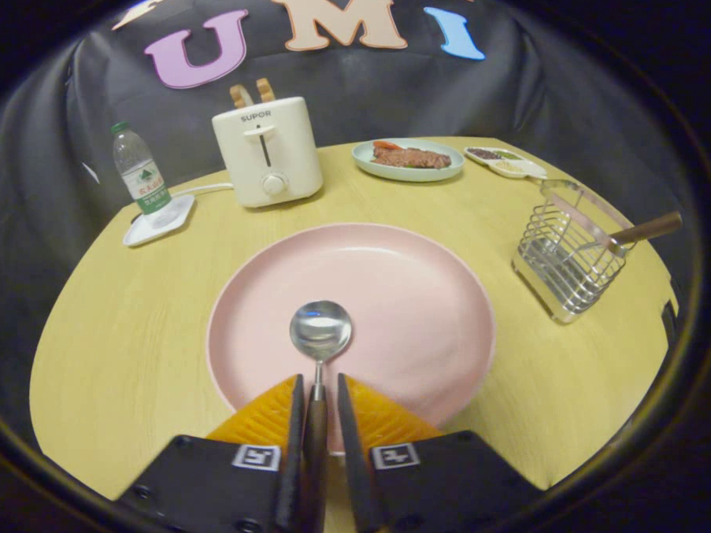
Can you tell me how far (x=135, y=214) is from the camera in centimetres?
42.7

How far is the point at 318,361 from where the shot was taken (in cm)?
16.2

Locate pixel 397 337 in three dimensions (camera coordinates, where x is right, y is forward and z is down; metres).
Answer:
(0.032, 0.182, 0.059)

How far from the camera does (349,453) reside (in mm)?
66

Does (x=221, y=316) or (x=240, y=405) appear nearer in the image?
(x=240, y=405)

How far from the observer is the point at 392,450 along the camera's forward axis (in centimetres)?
6.1

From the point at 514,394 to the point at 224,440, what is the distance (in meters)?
0.187

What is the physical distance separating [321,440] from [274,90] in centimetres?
76.6

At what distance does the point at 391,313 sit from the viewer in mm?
198

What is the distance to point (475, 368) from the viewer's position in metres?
0.140

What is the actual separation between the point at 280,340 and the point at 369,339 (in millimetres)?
67

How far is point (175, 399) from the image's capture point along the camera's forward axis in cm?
14.4

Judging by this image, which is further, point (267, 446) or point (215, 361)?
point (215, 361)

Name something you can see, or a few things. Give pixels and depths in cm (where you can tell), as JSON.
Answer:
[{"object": "water bottle", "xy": [138, 170]}, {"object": "white toaster", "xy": [268, 149], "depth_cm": 27.7}, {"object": "small white tray", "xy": [160, 221], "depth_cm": 34.5}, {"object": "round wooden table", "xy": [131, 329], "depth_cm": 19.4}, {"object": "pink plate", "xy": [414, 297], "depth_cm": 20.7}, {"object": "small divided dish", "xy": [507, 162], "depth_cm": 42.9}]

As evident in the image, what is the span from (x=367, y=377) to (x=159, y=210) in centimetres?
42.9

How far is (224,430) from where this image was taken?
72mm

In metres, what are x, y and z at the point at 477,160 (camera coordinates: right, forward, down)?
(0.260, 0.452, -0.253)

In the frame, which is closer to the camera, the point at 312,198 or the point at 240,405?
the point at 240,405
